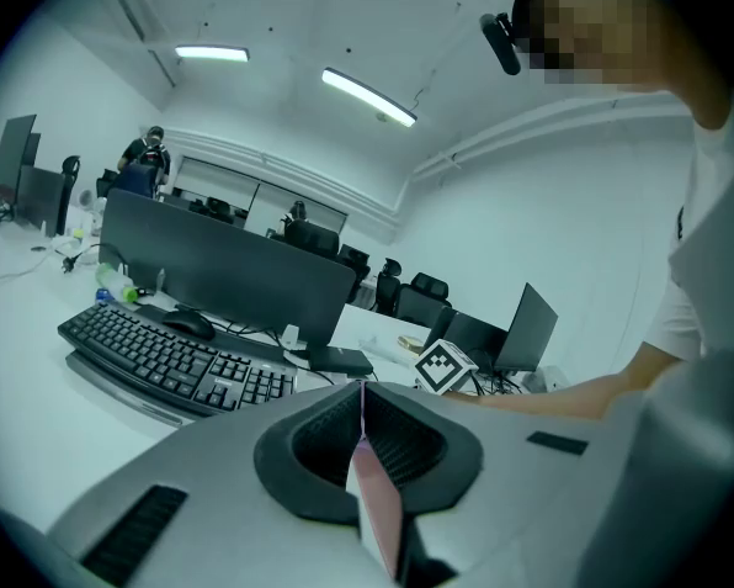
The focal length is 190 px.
the point at <349, 342>-the point at <286, 202> closer to camera: The point at <349, 342>
the point at <250, 271>/the point at <441, 206> closer to camera: The point at <250, 271>
the point at <250, 271> ↔ the point at <436, 366> distance: 44.6 cm
lens-to-point at <328, 271> distance: 46.8 cm
farthest of the point at <459, 201> and the point at <436, 366>: The point at <459, 201>
